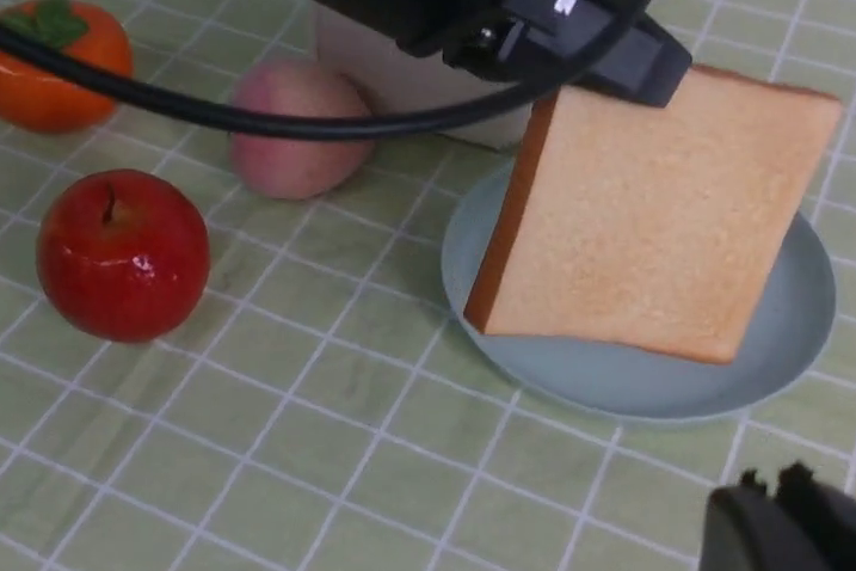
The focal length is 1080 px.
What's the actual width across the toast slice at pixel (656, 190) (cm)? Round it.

about 11 cm

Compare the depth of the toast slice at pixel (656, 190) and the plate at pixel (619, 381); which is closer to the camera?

the toast slice

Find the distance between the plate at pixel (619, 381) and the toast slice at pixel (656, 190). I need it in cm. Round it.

about 12 cm

